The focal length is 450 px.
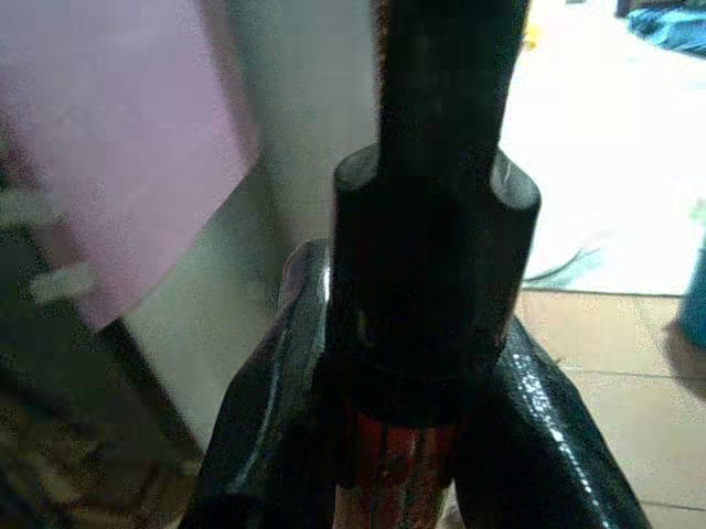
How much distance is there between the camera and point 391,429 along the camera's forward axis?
0.06 metres

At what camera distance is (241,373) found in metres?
0.06

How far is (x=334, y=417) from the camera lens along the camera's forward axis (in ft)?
0.20

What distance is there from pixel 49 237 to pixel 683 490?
1.06m

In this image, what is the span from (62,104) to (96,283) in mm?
206

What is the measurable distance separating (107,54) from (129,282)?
0.931 feet

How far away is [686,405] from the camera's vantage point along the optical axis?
92.0 cm

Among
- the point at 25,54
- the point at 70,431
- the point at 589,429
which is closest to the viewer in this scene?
the point at 589,429

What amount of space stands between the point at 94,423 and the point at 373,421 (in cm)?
94.3

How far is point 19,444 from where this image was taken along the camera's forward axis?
0.77 m

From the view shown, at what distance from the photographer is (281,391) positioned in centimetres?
5.8

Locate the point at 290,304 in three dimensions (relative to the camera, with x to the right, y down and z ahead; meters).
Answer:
(-0.011, 0.007, 0.072)

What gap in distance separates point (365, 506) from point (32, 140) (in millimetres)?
535

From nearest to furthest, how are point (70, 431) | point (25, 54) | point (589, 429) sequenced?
point (589, 429)
point (25, 54)
point (70, 431)

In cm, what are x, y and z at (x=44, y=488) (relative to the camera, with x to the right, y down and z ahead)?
(-55.8, 40.3, 80.5)

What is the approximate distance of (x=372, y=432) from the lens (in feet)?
0.21

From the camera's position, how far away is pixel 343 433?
2.62 inches

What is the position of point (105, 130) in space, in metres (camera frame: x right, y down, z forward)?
(-0.308, -0.161, 0.549)

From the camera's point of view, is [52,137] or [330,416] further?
[52,137]

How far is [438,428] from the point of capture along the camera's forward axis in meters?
0.06

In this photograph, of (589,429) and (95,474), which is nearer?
(589,429)

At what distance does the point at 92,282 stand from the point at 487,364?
0.59 m

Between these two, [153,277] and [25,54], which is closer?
[25,54]
